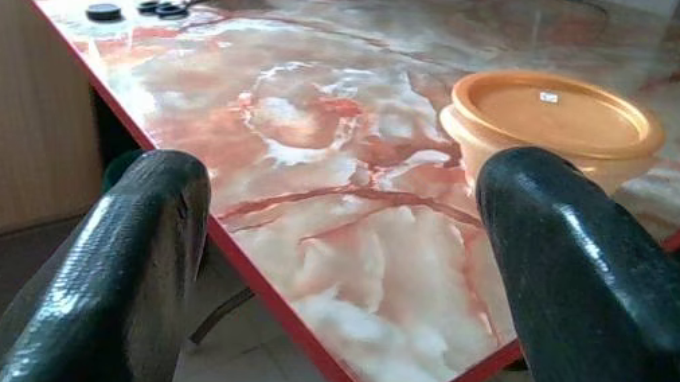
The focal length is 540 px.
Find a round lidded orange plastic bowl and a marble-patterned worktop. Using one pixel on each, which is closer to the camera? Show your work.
Round lidded orange plastic bowl: at (558, 124), depth ≈ 34.6 cm
Marble-patterned worktop: at (319, 94), depth ≈ 47.5 cm
Comparison: 34.6 < 47.5
Answer: round lidded orange plastic bowl
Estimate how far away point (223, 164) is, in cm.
36.5
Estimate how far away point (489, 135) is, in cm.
31.0
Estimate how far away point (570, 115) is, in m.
0.356
